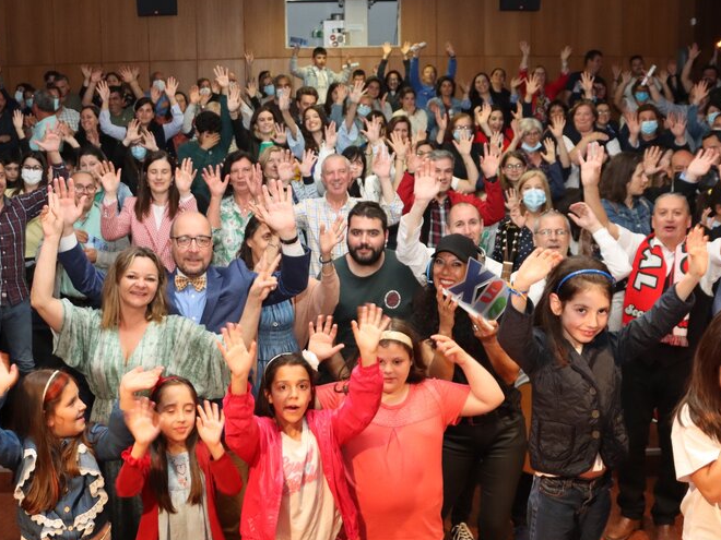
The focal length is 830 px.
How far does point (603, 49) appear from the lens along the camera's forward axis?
1127 centimetres

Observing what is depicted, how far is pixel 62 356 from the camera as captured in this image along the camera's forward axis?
286 centimetres

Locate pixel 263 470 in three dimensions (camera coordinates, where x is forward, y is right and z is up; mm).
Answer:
(2420, -285, -592)

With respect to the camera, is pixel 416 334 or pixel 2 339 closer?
pixel 416 334

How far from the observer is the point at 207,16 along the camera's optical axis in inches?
427

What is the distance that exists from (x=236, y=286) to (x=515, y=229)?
158 cm

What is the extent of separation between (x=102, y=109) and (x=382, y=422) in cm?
574

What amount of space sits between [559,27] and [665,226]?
27.3 ft

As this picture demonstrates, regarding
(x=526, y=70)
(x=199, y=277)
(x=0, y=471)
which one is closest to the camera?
(x=199, y=277)

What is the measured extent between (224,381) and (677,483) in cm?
209

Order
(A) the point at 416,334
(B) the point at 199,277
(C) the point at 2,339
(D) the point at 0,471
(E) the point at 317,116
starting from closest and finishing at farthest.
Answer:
(A) the point at 416,334
(B) the point at 199,277
(D) the point at 0,471
(C) the point at 2,339
(E) the point at 317,116

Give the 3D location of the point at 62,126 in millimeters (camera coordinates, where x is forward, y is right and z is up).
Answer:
(6241, -2282, 1105)

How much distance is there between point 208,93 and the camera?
757 centimetres

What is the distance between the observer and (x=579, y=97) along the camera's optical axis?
369 inches

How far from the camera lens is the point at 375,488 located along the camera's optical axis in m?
2.51

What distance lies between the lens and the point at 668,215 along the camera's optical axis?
11.7ft

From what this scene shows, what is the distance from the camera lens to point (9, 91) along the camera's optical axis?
428 inches

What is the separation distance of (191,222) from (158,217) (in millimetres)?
1311

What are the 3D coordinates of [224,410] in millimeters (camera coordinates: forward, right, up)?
(2346, -389, -403)

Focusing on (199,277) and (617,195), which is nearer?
(199,277)

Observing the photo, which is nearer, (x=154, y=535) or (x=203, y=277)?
(x=154, y=535)

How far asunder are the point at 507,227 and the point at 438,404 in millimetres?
1797

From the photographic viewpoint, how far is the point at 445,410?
2.62 m
